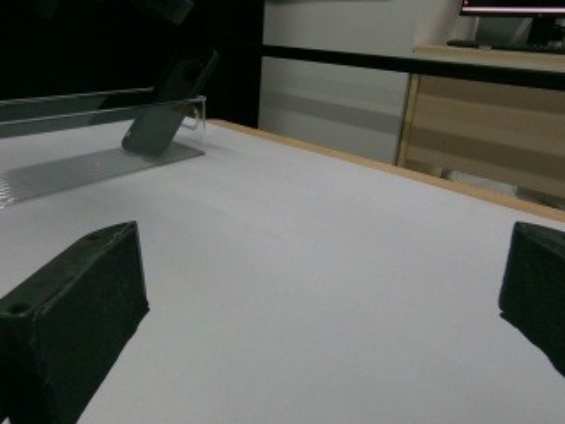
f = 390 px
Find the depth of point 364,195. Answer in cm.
40.7 centimetres
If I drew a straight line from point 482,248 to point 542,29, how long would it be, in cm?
167.2 centimetres
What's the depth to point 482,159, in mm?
1356 millimetres
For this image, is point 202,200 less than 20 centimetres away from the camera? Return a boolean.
false
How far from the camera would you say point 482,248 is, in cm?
31.3 centimetres
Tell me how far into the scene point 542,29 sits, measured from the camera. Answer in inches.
59.6 inches
